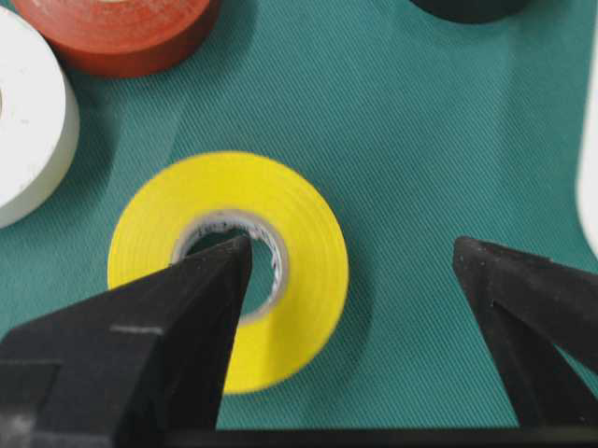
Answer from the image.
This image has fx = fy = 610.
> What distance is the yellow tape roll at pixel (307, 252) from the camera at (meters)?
I'd estimate 0.192m.
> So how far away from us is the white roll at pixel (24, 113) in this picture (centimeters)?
19.3cm from the camera.
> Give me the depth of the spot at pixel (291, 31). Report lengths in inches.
It's 9.0in away.
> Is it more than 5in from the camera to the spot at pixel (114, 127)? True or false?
True.
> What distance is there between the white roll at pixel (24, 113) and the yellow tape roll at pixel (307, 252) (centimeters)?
Estimated: 10.0cm.
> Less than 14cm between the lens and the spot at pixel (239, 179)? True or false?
False.
